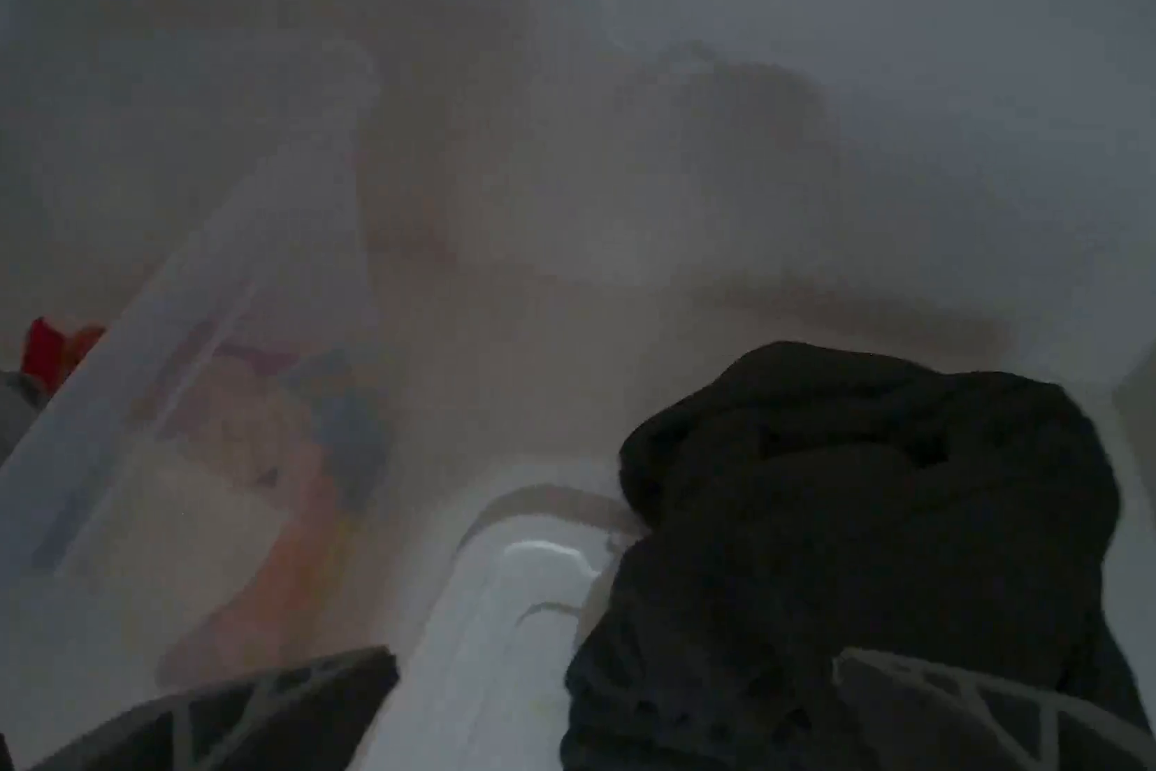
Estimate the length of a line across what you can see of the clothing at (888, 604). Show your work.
Actual span ~ 22.2 cm
Opposite edges: (620, 565), (1111, 637)
Apparent span = sqrt((1111 - 620)**2 + (637 - 565)**2) = 496 px
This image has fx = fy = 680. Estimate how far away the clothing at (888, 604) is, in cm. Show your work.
Distance from the camera = focal length * actual span / apparent span = 680 * 22.2 / 496 = 30.4 cm
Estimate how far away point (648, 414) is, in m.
0.462
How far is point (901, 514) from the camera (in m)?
0.296
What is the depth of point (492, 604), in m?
0.363
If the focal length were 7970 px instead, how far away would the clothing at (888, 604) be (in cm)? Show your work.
Distance from the camera = focal length * actual span / apparent span = 7970 * 22.2 / 496 = 356.7 cm
